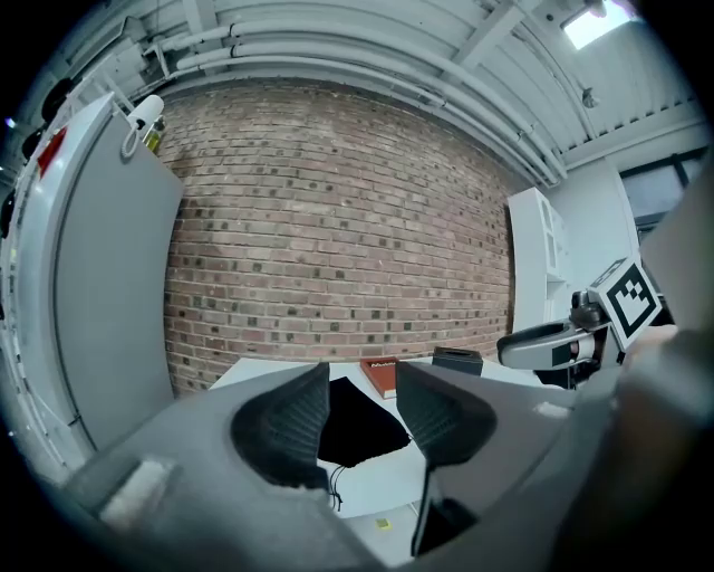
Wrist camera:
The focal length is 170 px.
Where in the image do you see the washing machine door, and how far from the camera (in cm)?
No washing machine door in this image

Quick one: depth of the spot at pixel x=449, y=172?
~93.0 centimetres

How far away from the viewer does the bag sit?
~35.0 centimetres

